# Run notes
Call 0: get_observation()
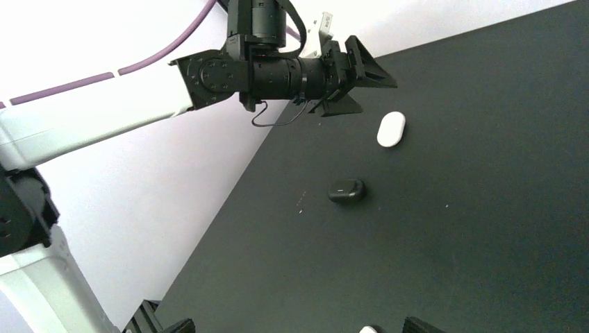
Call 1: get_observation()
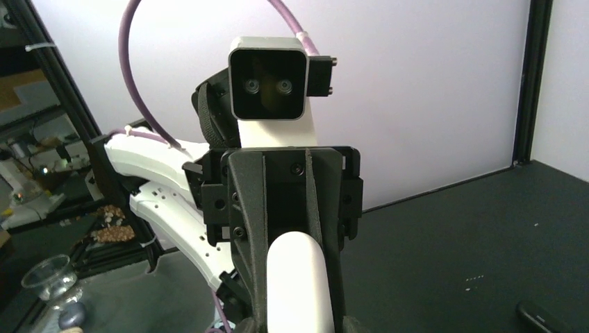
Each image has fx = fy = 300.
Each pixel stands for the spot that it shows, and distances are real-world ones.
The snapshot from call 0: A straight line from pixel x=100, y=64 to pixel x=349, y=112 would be 54 cm long.
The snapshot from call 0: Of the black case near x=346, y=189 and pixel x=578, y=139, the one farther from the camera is the black case near x=346, y=189.
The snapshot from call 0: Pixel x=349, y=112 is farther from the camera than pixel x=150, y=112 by 12 cm.
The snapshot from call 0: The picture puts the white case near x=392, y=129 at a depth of 48 cm.
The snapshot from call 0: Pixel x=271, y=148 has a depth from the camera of 75 cm.
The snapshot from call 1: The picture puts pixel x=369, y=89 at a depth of 69 cm.
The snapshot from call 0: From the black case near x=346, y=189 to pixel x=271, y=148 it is 33 cm.
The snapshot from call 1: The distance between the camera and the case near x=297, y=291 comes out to 10 cm.
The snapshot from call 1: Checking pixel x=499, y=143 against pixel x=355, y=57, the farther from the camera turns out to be pixel x=499, y=143.
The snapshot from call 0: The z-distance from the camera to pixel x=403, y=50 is 63 cm.
